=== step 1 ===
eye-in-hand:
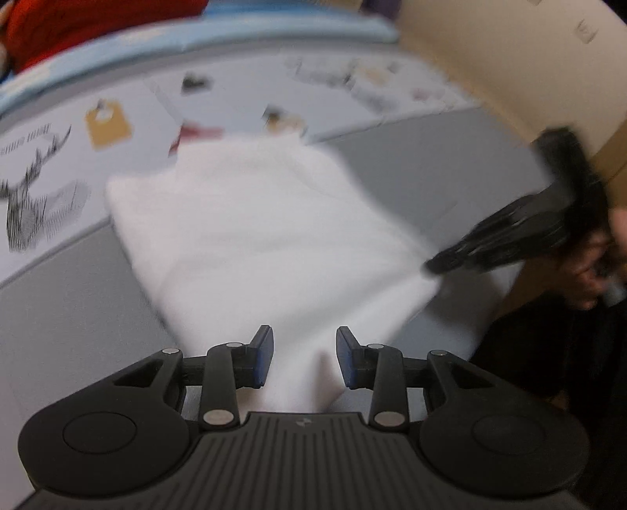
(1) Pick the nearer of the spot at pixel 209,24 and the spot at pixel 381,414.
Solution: The spot at pixel 381,414 is closer.
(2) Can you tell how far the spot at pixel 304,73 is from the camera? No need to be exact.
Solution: Looks like 499 millimetres.
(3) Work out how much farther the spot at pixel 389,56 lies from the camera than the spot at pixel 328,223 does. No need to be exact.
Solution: Around 471 millimetres, I think.
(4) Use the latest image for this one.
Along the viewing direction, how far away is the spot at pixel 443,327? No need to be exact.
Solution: The spot at pixel 443,327 sits about 283 millimetres away.
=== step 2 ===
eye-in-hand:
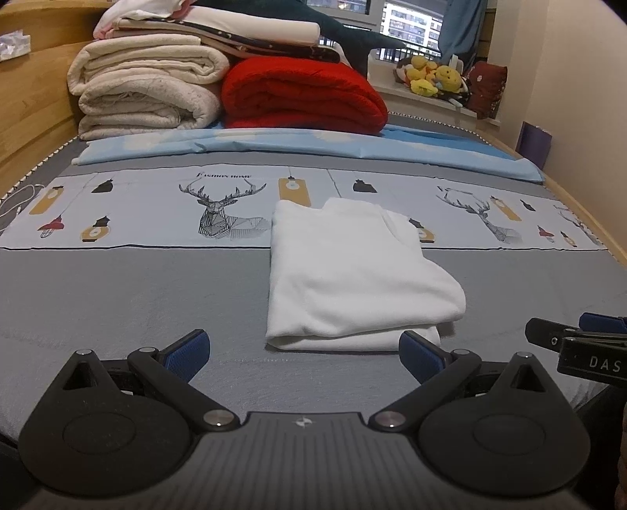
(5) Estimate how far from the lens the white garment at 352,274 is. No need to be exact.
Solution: It's about 348 millimetres away.
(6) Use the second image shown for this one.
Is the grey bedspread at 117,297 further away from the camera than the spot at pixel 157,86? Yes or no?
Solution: no
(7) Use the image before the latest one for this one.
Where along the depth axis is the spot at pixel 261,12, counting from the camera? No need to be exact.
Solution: Estimated at 715 millimetres.
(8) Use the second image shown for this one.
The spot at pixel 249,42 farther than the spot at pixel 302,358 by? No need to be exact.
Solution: The spot at pixel 249,42 is farther by 448 millimetres.
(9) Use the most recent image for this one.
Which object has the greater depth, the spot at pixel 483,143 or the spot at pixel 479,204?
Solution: The spot at pixel 483,143, by depth.
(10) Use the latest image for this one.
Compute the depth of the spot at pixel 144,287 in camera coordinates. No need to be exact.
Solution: 353 millimetres.
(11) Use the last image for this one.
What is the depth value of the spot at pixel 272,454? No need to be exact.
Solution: Somewhere near 49 millimetres.
